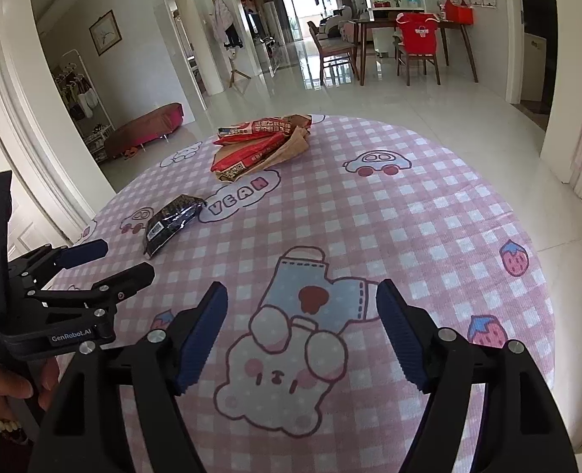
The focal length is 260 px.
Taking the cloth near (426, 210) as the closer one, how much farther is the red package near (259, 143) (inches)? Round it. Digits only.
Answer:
3
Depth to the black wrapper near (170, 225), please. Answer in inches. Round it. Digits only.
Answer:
10
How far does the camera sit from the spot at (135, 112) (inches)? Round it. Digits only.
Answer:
103
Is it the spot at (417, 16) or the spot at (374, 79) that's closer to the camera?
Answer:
spot at (417, 16)
